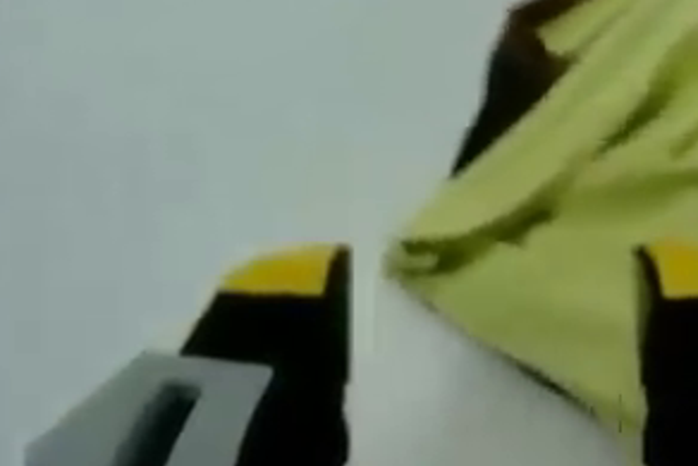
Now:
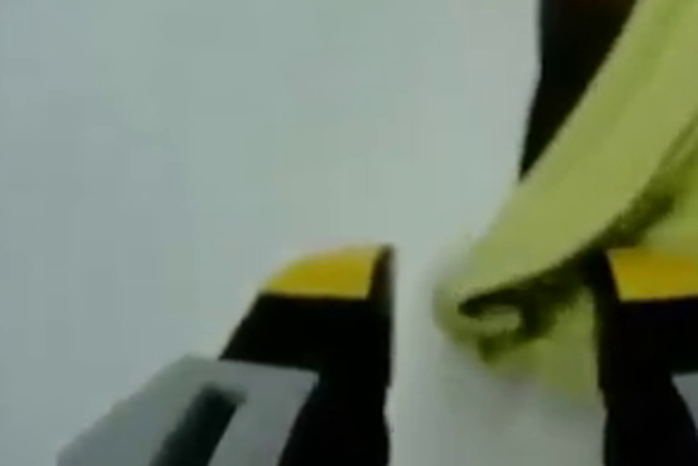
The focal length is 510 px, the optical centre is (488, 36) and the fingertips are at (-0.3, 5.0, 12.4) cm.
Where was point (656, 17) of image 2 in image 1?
[564, 97]
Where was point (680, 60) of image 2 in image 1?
[570, 126]
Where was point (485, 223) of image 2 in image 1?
[426, 198]
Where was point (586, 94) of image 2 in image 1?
[506, 135]
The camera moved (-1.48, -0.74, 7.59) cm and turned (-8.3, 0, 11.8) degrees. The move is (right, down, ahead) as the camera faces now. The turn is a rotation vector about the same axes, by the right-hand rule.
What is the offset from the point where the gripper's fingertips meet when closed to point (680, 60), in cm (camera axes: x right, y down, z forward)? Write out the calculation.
Match in image 1: (570, 126)
Lens distortion: small
With the camera's turn undone = (570, 126) rotated by (8.3, 0, -11.8) degrees = (578, 33)
Disparity in x = 578 - 680 = -102 px
Pixels from centre = 578 - 488 = 90 px
Depth = (focal length · move right - pixels from centre · move ahead) / disparity = (510 · (-1.48) - 90 · 7.59) / (-102) = (-754.8 - 683.1) / (-102) = -1437.9 / (-102) = 14.1 cm
Right of the camera ≈ 5.6 cm
Down from the camera ≈ 0.7 cm
Offset = (right, down, depth) - fingertips = (5.6, 0.7, 14.1) - (-0.3, 5.0, 12.4) = (5.9, -4.3, 1.7) cm
Would the fingertips close on that exact spot? no
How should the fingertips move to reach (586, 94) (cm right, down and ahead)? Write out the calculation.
Match in image 1: (506, 135)
Lens distortion: small
With the camera's turn undone = (506, 135) rotated by (8.3, 0, -11.8) degrees = (518, 55)
Disparity in x = 518 - 586 = -68 px
Pixels from centre = 518 - 488 = 30 px
Depth = (focal length · move right - pixels from centre · move ahead) / disparity = (510 · (-1.48) - 30 · 7.59) / (-68) = (-754.8 - 227.7) / (-68) = -982.5 / (-68) = 14.4 cm
Right of the camera = (x - centre x) · depth / focal length = (586 - 488) · 14.4 / 510 = 2.8 cm
Down from the camera = (y - centre y) · depth / focal length = (94 - 36) · 14.4 / 510 = 1.6 cm
Offset = (right, down, depth) - fingertips = (2.8, 1.6, 14.4) - (-0.3, 5.0, 12.4) = (3.1, -3.4, 2.0) cm
Would the fingertips close on that exact spot? no
